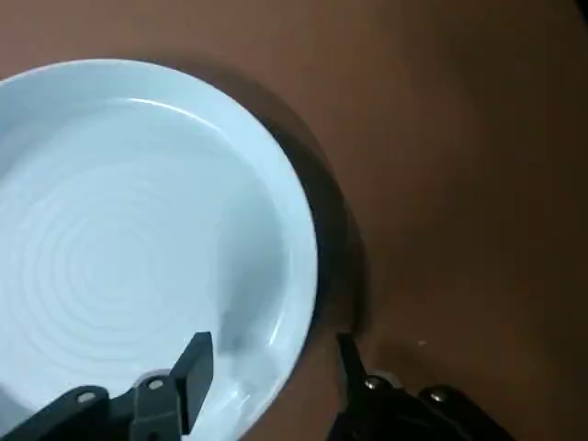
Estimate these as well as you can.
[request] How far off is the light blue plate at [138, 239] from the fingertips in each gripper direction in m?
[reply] Approximately 0.063 metres left, 0.046 metres up and 0.011 metres forward.
